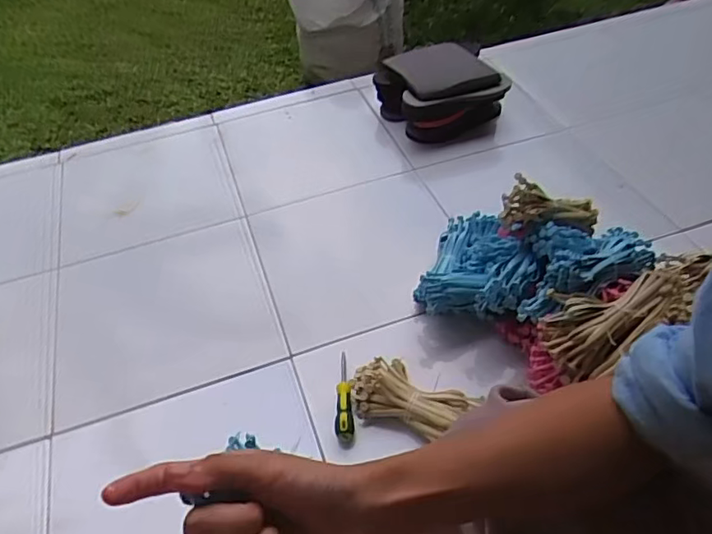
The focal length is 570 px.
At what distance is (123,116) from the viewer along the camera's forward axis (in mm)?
1936

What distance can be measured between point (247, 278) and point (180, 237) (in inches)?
7.58

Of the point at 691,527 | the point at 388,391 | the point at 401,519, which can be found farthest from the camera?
the point at 388,391

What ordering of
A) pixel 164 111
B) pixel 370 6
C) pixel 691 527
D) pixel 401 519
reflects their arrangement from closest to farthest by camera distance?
pixel 401 519 → pixel 691 527 → pixel 370 6 → pixel 164 111

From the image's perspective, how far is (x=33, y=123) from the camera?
191.4 cm

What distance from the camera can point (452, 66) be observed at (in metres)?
1.36

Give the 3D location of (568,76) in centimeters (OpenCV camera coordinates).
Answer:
(51.4, -46.0, 137.8)

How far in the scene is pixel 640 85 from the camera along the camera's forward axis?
1.37 metres

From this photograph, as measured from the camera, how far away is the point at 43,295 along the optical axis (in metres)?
1.19

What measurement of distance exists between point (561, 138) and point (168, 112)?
4.389 ft

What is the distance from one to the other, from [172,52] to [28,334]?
140.5 centimetres

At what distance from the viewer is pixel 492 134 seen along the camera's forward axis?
1.32 meters

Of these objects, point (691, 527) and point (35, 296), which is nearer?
point (691, 527)

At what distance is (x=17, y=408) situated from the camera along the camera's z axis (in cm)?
124.7

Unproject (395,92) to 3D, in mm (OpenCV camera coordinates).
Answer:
(92, -405, 1321)

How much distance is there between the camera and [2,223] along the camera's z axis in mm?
1454

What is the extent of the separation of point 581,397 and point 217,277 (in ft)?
3.45

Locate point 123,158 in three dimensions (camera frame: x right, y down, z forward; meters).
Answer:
(-0.566, -0.263, 1.388)

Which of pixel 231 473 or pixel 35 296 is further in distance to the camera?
pixel 35 296

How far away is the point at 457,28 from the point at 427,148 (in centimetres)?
102.8

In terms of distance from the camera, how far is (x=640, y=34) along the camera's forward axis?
1.45 m

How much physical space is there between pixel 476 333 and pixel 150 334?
839mm

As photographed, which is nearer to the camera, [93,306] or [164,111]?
[93,306]
